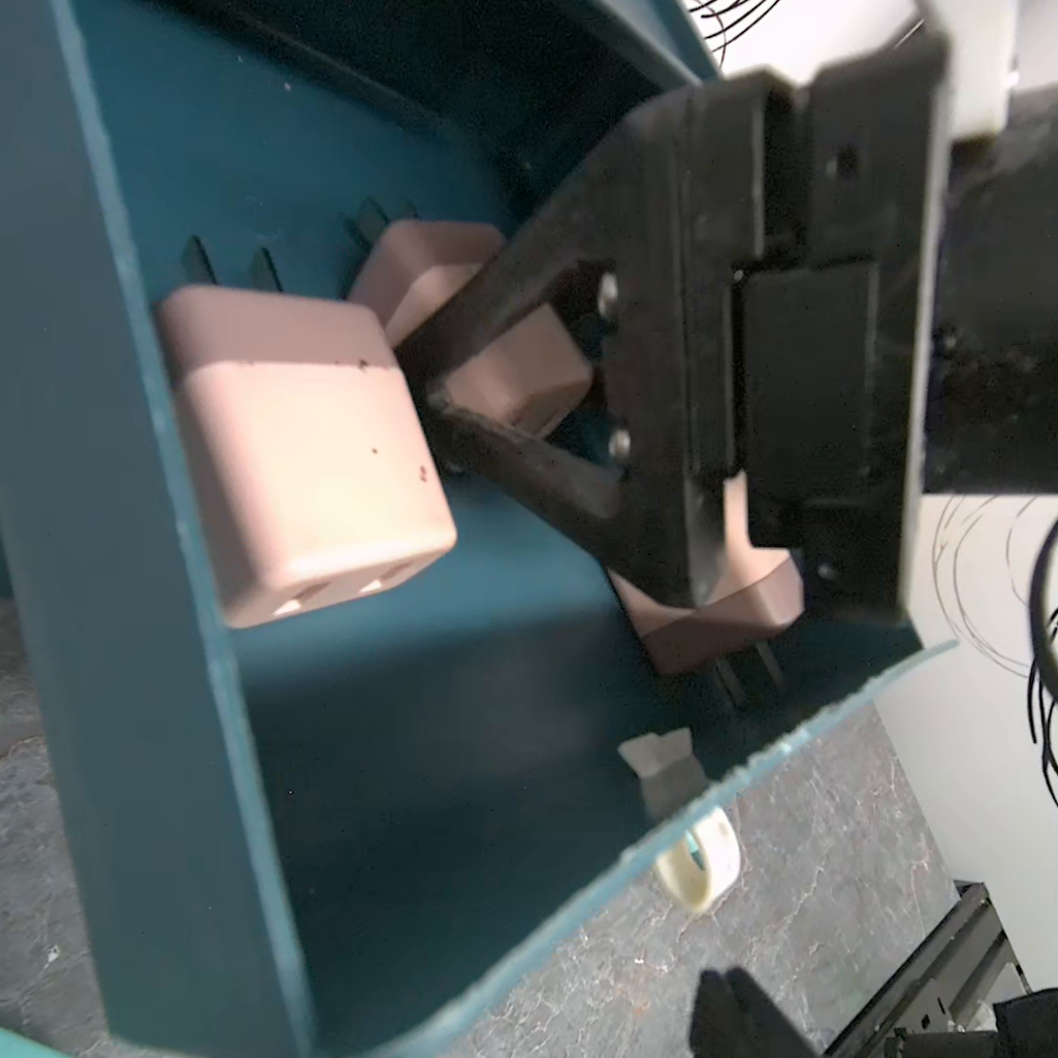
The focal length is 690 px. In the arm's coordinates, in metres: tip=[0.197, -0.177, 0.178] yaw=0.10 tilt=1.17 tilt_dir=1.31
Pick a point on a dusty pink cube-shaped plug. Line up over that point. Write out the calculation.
Dusty pink cube-shaped plug: at (327, 519)
Where the gripper would land: (135, 1045)
Error right in the image ≈ -0.037 m, ignoring height (the point only appears right of the landing spot because of the viewpoint)
Error up in the image ≈ 0.059 m
Image right, in the arm's axes = (cos(yaw), sin(yaw)) = (cos(0.10), sin(0.10)) = (0.995, 0.100)
Image up, in the arm's axes = (-sin(yaw), cos(yaw)) = (-0.100, 0.995)
Move = error right × image right + error up × image up = -0.037 × (0.995, 0.100) + 0.059 × (-0.100, 0.995) = (-0.043, 0.055) m
New position = tip + move = (0.197, -0.177) + (-0.043, 0.055) = (0.154, -0.122) m
Distance to move = √((-0.043)² + 0.055²) = 0.070 m
Already lined up (within 0.02 m)? 0.070 ≥ 0.02, so no
